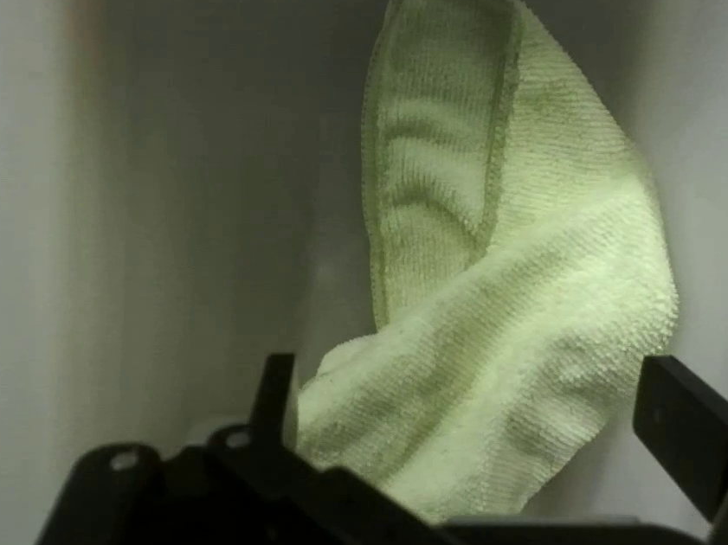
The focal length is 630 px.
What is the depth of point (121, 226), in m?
0.261
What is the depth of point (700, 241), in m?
0.183
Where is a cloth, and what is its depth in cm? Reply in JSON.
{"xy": [456, 401], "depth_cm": 22.5}
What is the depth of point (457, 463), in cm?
21.6
